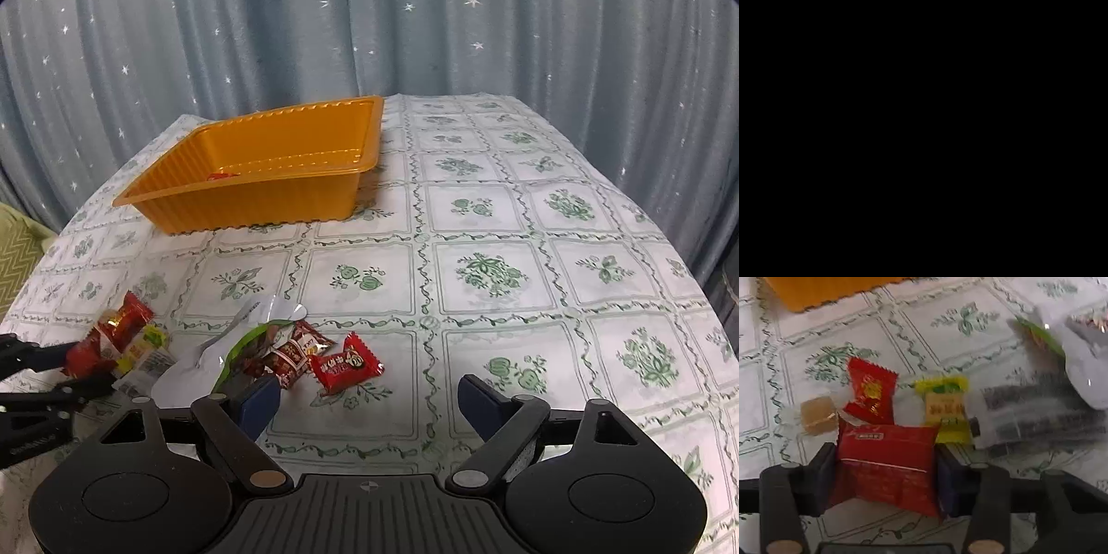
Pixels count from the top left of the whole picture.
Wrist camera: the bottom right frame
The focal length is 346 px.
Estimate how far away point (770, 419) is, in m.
0.21
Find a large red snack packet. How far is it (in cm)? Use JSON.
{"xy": [885, 444], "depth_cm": 14.2}
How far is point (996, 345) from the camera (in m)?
0.24
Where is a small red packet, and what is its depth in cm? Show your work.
Position in the image: (872, 389)
Endpoints: (853, 389), (894, 393)
Span in the image = sqrt((894 - 853)^2 + (393 - 389)^2) = 41 px
Real span ≈ 2.5 cm
Depth = focal length * real span / span in the image = 346 * 2.5 / 41 = 21.1 cm
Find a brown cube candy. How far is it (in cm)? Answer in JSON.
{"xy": [816, 415], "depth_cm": 20.2}
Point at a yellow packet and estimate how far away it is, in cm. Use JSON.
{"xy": [943, 410], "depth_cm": 18.8}
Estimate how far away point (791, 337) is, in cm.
27.6
